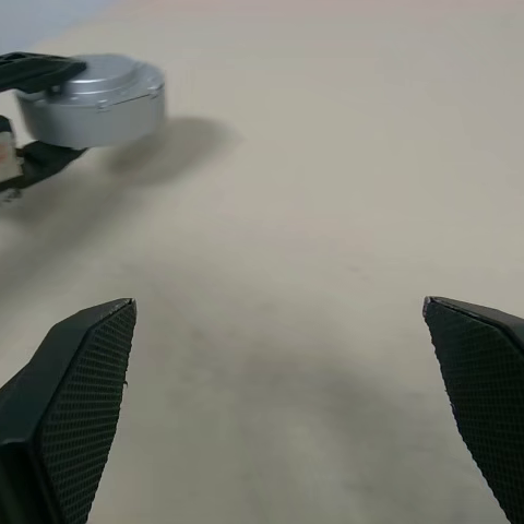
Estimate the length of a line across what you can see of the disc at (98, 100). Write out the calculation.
Actual size ≈ 9.3 cm
Edges: (18, 105), (165, 97)
Size in pixels = √((165 - 18)² + (105 - 97)²) = 147 px
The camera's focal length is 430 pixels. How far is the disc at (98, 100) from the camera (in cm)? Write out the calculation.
Depth = focal length · actual size / size in pixels = 430 · 9.3 / 147 = 27.2 cm
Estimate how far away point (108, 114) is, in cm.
26.8
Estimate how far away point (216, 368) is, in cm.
19.8
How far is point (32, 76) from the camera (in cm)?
24.7
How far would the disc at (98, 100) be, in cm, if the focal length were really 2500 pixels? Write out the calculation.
Depth = focal length · actual size / size in pixels = 2500 · 9.3 / 147 = 158.2 cm
